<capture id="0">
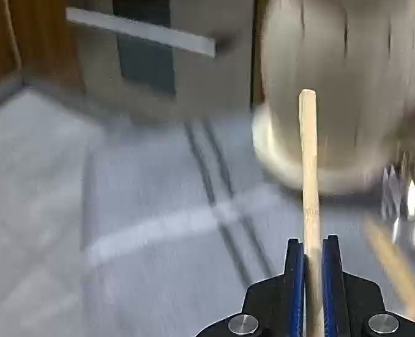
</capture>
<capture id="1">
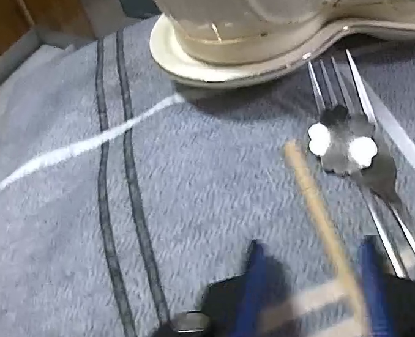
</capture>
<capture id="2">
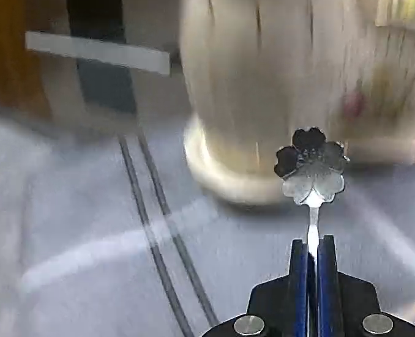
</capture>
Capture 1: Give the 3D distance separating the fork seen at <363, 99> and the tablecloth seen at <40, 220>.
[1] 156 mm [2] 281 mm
1
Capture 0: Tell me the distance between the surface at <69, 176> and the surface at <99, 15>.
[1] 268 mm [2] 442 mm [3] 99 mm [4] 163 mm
2
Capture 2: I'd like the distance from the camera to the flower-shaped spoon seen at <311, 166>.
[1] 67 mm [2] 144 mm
2
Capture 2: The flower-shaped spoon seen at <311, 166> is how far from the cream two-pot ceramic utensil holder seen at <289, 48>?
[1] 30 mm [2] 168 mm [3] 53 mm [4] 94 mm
3
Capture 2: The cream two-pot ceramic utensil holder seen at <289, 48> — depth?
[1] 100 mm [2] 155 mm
2
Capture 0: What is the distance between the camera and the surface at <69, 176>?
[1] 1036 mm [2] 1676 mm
1
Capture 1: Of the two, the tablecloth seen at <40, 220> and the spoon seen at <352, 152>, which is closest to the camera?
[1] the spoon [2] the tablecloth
1
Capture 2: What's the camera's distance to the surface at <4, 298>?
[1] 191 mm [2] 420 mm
1
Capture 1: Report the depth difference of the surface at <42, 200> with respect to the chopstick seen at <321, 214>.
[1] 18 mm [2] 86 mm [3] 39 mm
3
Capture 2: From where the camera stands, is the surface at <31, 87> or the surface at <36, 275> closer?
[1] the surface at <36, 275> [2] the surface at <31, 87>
1
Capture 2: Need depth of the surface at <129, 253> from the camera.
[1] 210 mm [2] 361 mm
1
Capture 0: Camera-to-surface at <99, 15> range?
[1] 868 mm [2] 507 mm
1
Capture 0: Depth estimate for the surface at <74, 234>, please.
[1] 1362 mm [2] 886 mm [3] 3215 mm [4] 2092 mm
2
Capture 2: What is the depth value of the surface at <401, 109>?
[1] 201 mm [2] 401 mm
1
